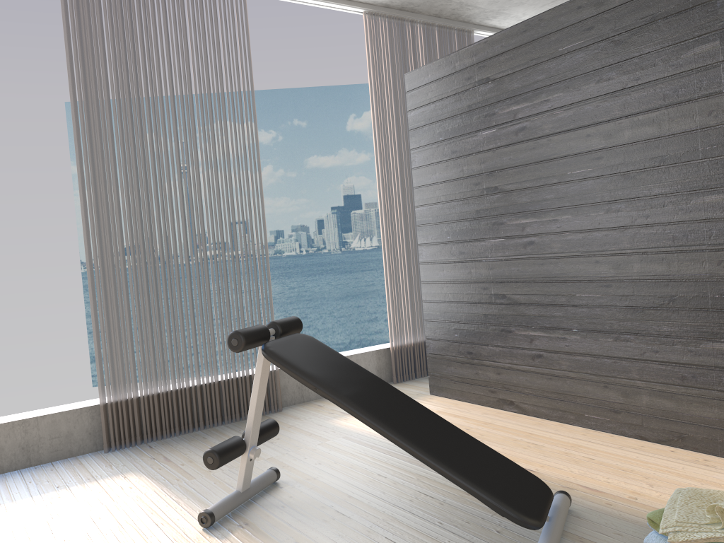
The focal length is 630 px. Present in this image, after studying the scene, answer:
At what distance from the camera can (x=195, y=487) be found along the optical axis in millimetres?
2830

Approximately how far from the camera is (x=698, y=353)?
271cm

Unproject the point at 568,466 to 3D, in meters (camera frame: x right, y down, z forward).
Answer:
(0.89, 0.84, 2.71)

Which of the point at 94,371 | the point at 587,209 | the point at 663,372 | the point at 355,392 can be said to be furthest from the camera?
the point at 94,371

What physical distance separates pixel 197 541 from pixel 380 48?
3593 mm

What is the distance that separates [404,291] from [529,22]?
210cm

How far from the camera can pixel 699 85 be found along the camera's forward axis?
261cm

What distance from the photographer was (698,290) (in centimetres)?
268

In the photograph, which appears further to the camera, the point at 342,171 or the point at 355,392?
the point at 342,171

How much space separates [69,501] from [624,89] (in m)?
3.12

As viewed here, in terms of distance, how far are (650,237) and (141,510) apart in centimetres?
252

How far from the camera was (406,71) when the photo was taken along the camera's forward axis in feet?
15.6

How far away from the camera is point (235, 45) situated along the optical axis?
13.0 ft

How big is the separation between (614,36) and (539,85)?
1.50 ft

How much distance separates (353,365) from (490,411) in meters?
1.49

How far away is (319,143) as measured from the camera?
33.1m

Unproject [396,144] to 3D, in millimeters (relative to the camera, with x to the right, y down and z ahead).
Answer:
(259, -959, 4737)

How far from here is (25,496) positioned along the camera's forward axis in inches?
114

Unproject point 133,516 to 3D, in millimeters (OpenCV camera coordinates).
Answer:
(-930, 999, 2557)

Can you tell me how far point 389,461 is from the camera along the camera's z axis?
2.96 meters

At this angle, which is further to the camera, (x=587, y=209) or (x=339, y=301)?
(x=339, y=301)

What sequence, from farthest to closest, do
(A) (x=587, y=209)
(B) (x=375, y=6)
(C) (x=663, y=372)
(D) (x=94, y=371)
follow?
(D) (x=94, y=371)
(B) (x=375, y=6)
(A) (x=587, y=209)
(C) (x=663, y=372)

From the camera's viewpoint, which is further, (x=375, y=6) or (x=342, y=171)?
(x=342, y=171)
